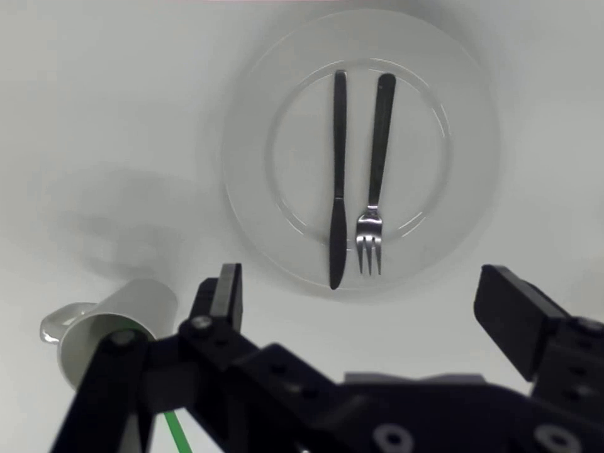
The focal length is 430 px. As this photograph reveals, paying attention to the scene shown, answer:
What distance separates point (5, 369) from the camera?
44.8cm

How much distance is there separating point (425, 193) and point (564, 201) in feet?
0.48

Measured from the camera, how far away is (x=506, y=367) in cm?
48.8

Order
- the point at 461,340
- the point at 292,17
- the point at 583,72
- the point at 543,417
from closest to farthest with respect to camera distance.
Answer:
the point at 543,417
the point at 292,17
the point at 583,72
the point at 461,340

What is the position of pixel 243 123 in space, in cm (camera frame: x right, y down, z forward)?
(-5.4, -9.5, 39.1)

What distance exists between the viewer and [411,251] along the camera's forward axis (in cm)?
43.6

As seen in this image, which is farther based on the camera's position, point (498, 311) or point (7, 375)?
point (7, 375)

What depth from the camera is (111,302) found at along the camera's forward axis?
0.36m

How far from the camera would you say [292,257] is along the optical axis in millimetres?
428

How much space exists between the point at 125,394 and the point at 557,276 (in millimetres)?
491

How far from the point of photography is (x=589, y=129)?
1.437 ft

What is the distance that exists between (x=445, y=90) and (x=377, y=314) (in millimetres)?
232

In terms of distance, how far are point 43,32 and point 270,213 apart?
264 mm

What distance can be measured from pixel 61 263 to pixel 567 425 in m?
0.46

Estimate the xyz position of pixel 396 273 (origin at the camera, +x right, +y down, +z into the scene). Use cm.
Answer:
(9.4, 4.7, 44.0)

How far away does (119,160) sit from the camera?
0.41 m

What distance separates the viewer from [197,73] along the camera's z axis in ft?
1.29

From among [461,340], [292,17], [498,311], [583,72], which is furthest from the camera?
[461,340]

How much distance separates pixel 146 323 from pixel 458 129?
0.33m

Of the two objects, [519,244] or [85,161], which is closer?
[85,161]

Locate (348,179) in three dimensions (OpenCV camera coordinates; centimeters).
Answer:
(4.4, -4.6, 42.2)

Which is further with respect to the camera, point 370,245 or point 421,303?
point 421,303

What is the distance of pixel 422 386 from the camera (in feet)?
0.29
